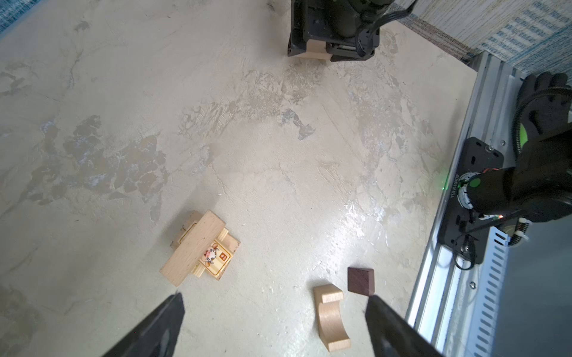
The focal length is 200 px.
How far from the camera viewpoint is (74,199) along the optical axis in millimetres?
263

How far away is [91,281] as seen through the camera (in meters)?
0.245

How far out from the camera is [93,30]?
0.320 metres

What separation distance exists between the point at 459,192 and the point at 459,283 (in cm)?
13.1

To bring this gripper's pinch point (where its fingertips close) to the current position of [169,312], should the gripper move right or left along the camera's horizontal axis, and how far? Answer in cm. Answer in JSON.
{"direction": "left", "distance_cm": 4.2}

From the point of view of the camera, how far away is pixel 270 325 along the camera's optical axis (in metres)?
0.260

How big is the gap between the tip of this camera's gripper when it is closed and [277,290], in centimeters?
20.2

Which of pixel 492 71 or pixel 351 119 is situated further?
pixel 492 71

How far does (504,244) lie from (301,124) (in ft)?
1.254

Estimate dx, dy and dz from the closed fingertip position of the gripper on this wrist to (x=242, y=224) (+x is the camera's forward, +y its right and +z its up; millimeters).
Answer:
(189, -45, -18)

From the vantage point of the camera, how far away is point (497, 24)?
1.276 ft

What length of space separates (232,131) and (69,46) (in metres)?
0.279

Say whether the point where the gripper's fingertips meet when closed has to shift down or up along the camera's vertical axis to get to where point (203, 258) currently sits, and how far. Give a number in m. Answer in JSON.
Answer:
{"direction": "down", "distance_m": 0.040}

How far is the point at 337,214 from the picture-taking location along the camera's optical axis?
0.999 feet

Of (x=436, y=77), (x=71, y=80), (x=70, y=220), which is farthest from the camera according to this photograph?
(x=436, y=77)

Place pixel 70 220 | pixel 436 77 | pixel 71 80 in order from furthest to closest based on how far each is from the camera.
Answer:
pixel 436 77 > pixel 71 80 > pixel 70 220

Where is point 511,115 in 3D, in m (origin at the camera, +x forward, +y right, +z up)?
(0.394, 0.466, 0.104)

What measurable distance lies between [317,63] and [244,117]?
0.167m

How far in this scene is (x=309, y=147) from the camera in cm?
32.3

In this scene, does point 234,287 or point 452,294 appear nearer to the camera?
point 234,287

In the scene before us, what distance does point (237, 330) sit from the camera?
0.254m

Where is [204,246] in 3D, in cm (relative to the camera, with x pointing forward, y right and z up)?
(21.7, -7.6, -7.5)

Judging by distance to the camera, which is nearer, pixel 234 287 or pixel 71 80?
pixel 234 287

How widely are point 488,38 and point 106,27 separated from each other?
717mm

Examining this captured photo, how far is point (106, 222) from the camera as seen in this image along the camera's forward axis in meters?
0.261

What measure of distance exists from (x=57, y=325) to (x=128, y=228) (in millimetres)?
118

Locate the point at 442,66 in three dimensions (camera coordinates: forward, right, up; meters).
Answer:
(0.400, 0.337, 0.197)
